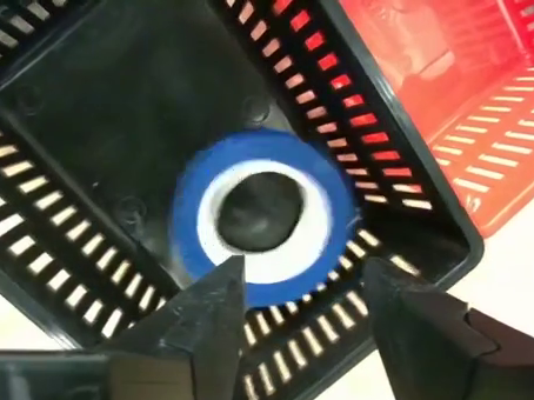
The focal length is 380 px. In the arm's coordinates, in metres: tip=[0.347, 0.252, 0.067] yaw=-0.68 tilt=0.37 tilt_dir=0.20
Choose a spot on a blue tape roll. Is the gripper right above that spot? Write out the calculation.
Blue tape roll: at (260, 218)
Going straight down, the gripper lands at: (279, 260)
Error right in the picture ≈ -0.005 m
Error up in the picture ≈ 0.015 m
Picture right, in the arm's axes = (cos(yaw), sin(yaw)) = (cos(-0.68), sin(-0.68)) = (0.778, -0.629)
Picture up, in the arm's axes = (-sin(yaw), cos(yaw)) = (0.629, 0.778)
Move = error right · picture right + error up · picture up = -0.005 · (0.778, -0.629) + 0.015 · (0.629, 0.778) = (0.006, 0.015) m
New position = tip + move = (0.347, 0.252) + (0.006, 0.015) = (0.353, 0.267) m
Length of the move = √(0.006² + 0.015²) = 0.016 m
Lined up (within 0.02 m)? 0.016 < 0.02, so yes
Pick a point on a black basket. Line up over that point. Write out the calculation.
Black basket: at (72, 141)
Going straight down, the gripper lands at: (279, 260)
Error right in the picture ≈ -0.074 m
Error up in the picture ≈ 0.044 m
Picture right, in the arm's axes = (cos(yaw), sin(yaw)) = (cos(-0.68), sin(-0.68)) = (0.778, -0.629)
Picture up, in the arm's axes = (-sin(yaw), cos(yaw)) = (0.629, 0.778)
Move = error right · picture right + error up · picture up = -0.074 · (0.778, -0.629) + 0.044 · (0.629, 0.778) = (-0.030, 0.081) m
New position = tip + move = (0.347, 0.252) + (-0.030, 0.081) = (0.317, 0.333) m
Length of the move = √((-0.030)² + 0.081²) = 0.086 m
Already lined up (within 0.02 m)? 0.086 ≥ 0.02, so no
